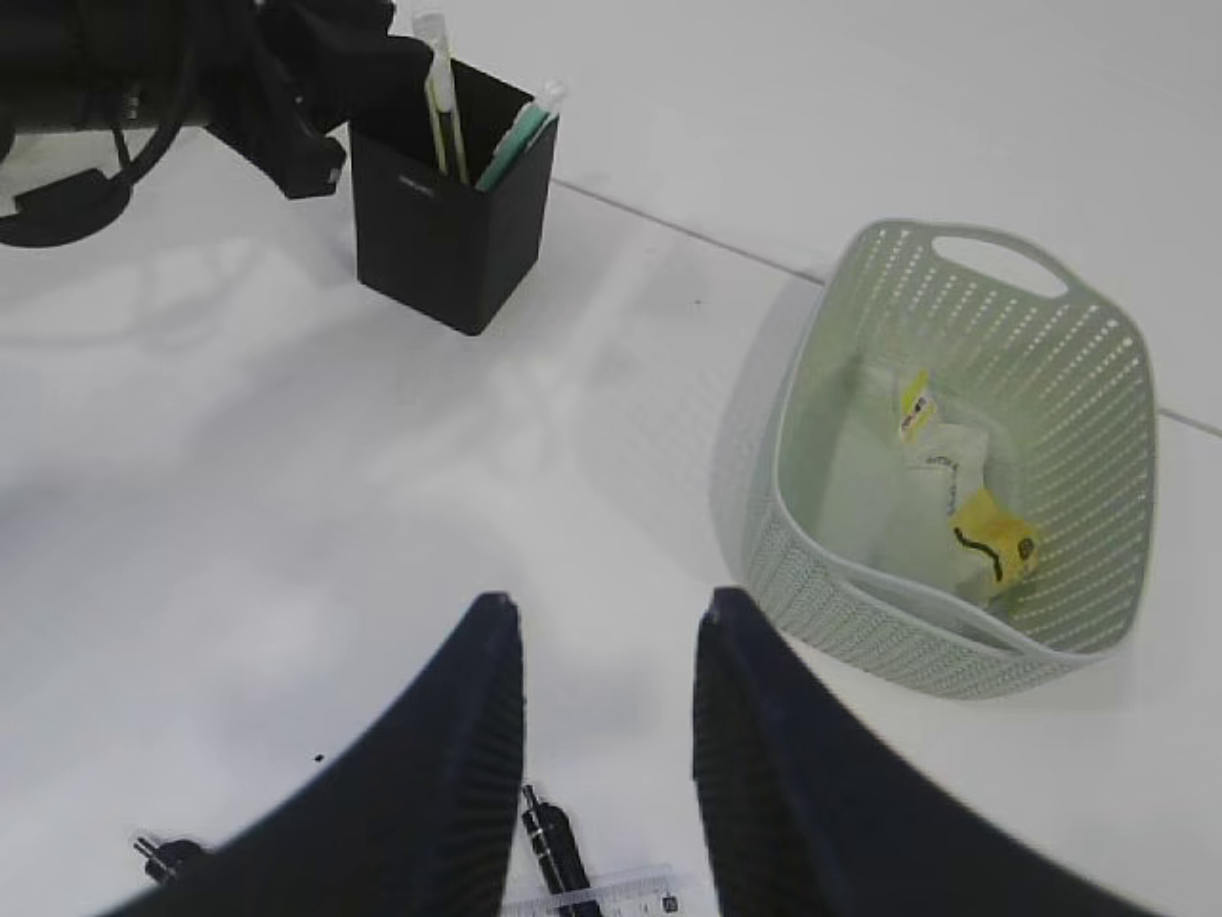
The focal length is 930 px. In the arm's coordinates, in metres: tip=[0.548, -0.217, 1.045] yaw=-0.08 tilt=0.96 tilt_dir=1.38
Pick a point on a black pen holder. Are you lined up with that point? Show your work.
Black pen holder: at (447, 249)
Going straight down, the gripper lands at: (484, 848)
Error right in the picture ~ -0.032 m
Error up in the picture ~ 0.260 m
Picture right, in the arm's axes = (cos(yaw), sin(yaw)) = (cos(-0.08), sin(-0.08)) = (0.997, -0.080)
Picture up, in the arm's axes = (-sin(yaw), cos(yaw)) = (0.080, 0.997)
Move = error right * picture right + error up * picture up = -0.032 * (0.997, -0.080) + 0.260 * (0.080, 0.997) = (-0.011, 0.262) m
New position = tip + move = (0.548, -0.217) + (-0.011, 0.262) = (0.537, 0.045) m
Distance to move = sqrt((-0.011)**2 + 0.262**2) = 0.262 m
Lined up (within 0.02 m)? 0.262 >= 0.02, so no
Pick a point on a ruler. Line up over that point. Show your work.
Ruler: at (617, 889)
Going straight down, the gripper lands at: (484, 848)
Error right in the picture ~ 0.049 m
Error up in the picture ~ -0.015 m
Picture right, in the arm's axes = (cos(yaw), sin(yaw)) = (cos(-0.08), sin(-0.08)) = (0.997, -0.080)
Picture up, in the arm's axes = (-sin(yaw), cos(yaw)) = (0.080, 0.997)
Move = error right * picture right + error up * picture up = 0.049 * (0.997, -0.080) + (-0.015) * (0.080, 0.997) = (0.048, -0.019) m
New position = tip + move = (0.548, -0.217) + (0.048, -0.019) = (0.596, -0.236) m
Distance to move = sqrt(0.048**2 + (-0.019)**2) = 0.052 m
Lined up already (within 0.02 m)? 0.052 >= 0.02, so no
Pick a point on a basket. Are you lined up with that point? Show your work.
Basket: at (1041, 371)
Going straight down, the gripper lands at: (484, 848)
Error right in the picture ~ 0.274 m
Error up in the picture ~ 0.222 m
Picture right, in the arm's axes = (cos(yaw), sin(yaw)) = (cos(-0.08), sin(-0.08)) = (0.997, -0.080)
Picture up, in the arm's axes = (-sin(yaw), cos(yaw)) = (0.080, 0.997)
Move = error right * picture right + error up * picture up = 0.274 * (0.997, -0.080) + 0.222 * (0.080, 0.997) = (0.291, 0.199) m
New position = tip + move = (0.548, -0.217) + (0.291, 0.199) = (0.839, -0.018) m
Distance to move = sqrt(0.291**2 + 0.199**2) = 0.353 m
Lined up (within 0.02 m)? 0.353 >= 0.02, so no
